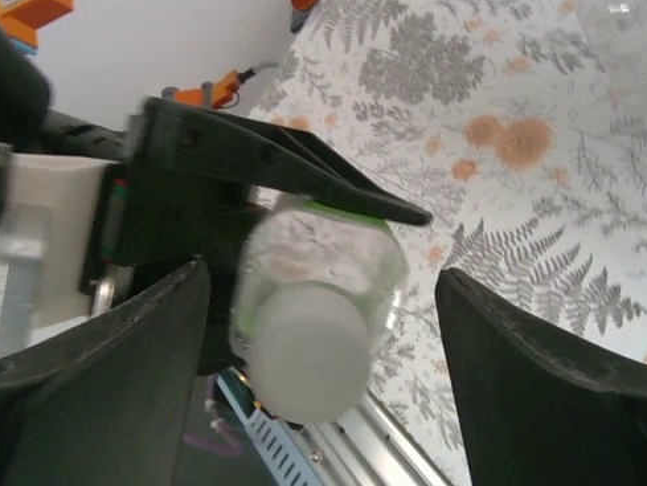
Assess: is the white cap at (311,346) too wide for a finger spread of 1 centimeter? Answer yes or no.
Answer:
Yes
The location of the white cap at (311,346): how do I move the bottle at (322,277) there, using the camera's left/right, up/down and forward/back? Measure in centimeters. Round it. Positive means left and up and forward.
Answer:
0, -1, -3
